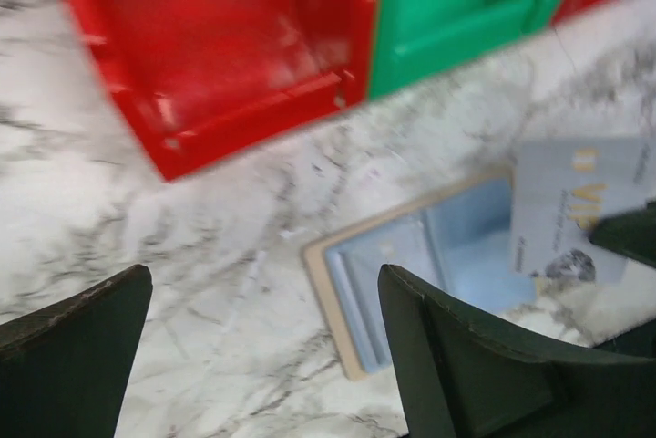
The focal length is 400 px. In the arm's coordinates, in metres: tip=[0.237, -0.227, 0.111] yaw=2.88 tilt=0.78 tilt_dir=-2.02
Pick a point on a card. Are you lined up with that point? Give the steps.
Card: at (586, 178)
Spot straight below the gripper: (242, 235)
Gap right in the image ≈ 0.157 m
Gap up in the image ≈ 0.037 m
Image right, in the arm's axes = (cos(yaw), sin(yaw)) = (cos(2.88), sin(2.88)) = (-0.966, 0.259)
Image up, in the arm's axes = (-sin(yaw), cos(yaw)) = (-0.259, -0.966)
Move = gap right × image right + gap up × image up = 0.157 × (-0.966, 0.259) + 0.037 × (-0.259, -0.966) = (-0.161, 0.005) m
New position = tip + move = (0.237, -0.227) + (-0.161, 0.005) = (0.076, -0.222) m
Distance to move = √((-0.161)² + 0.005²) = 0.161 m
Lined up (within 0.02 m)? 0.161 ≥ 0.02, so no
